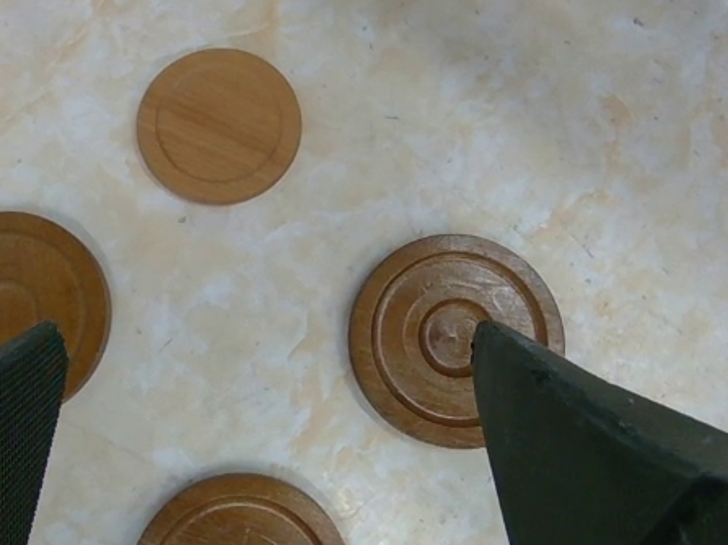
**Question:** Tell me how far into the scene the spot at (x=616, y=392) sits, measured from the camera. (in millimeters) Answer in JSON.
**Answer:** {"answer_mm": 109}

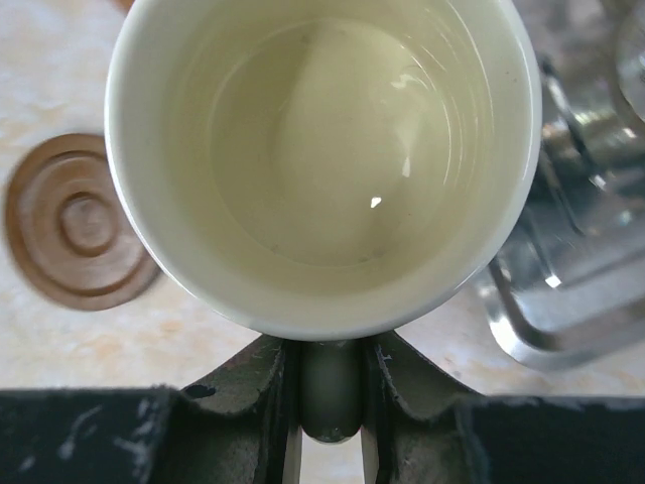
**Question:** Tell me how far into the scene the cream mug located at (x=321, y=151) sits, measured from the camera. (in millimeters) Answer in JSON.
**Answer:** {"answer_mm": 122}

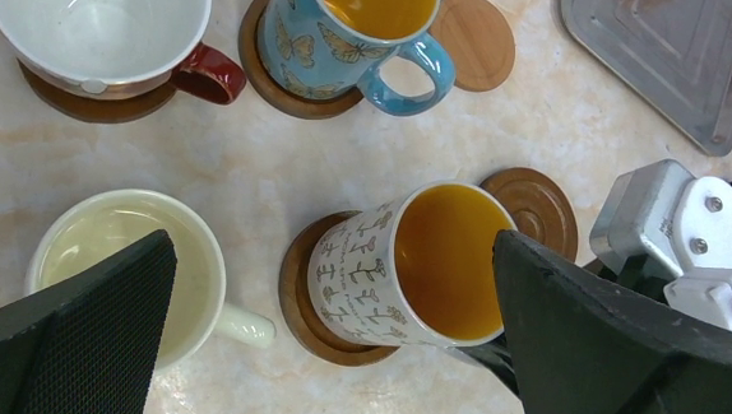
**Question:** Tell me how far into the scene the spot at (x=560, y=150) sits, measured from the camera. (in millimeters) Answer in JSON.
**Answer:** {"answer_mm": 513}

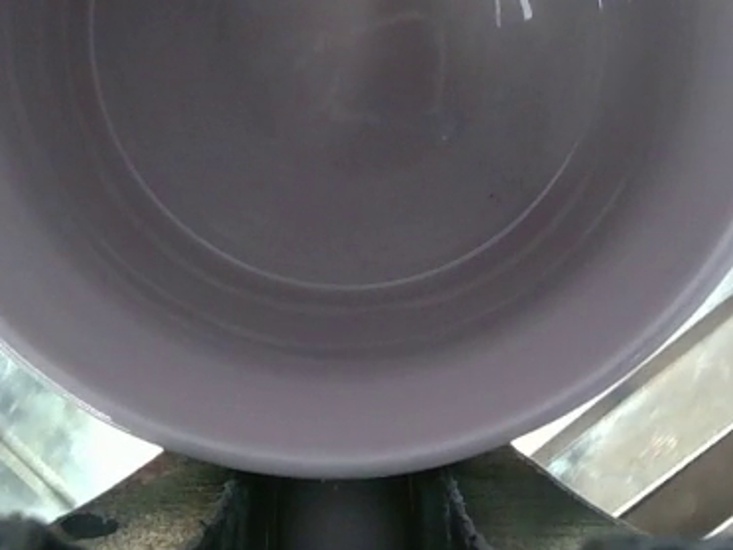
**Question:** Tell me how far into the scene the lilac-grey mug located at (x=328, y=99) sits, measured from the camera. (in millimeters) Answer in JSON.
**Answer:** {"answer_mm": 144}

